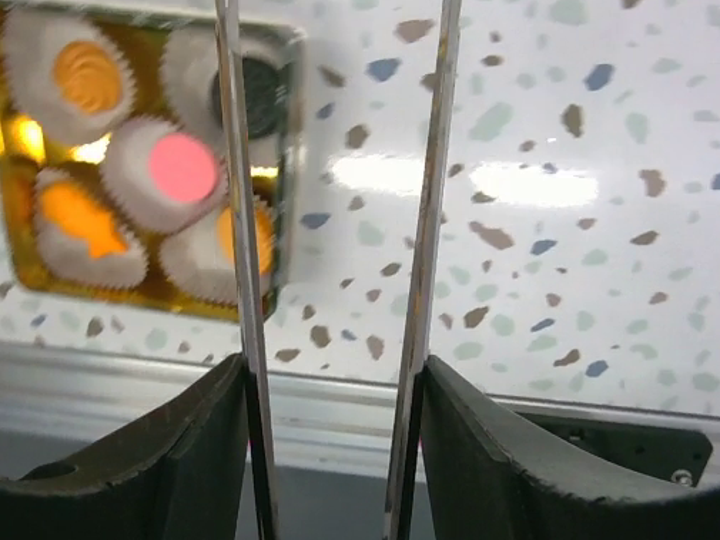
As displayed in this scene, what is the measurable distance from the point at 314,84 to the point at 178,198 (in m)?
0.112

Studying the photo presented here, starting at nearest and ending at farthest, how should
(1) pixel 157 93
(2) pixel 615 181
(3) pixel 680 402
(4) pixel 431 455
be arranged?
(4) pixel 431 455, (1) pixel 157 93, (2) pixel 615 181, (3) pixel 680 402

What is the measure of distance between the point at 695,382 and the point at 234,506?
1.260 ft

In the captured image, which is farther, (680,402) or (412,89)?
(680,402)

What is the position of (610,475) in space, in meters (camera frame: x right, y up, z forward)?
(0.032, -0.026, 0.071)

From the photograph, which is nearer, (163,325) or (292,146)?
(292,146)

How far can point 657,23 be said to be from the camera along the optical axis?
31.2cm

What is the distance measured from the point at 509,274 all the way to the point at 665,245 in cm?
9.7

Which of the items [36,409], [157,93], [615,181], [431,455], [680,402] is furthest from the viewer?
[36,409]

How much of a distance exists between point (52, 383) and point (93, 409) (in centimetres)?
3.9

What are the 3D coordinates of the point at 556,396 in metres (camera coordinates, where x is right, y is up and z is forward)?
(0.144, -0.093, 0.412)

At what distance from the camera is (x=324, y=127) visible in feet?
1.143

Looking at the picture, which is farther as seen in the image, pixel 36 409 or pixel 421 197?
pixel 36 409

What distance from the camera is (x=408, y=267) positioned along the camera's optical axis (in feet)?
1.251

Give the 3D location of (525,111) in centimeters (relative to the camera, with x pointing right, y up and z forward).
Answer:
(9.6, 9.2, 33.5)

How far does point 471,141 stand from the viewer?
345mm

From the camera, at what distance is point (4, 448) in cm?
48.0

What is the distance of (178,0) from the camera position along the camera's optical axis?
32.6 cm

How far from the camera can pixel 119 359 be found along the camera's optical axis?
0.432 meters

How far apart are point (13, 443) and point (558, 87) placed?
51.6cm

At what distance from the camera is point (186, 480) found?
8.3 centimetres

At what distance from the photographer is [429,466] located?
0.418ft
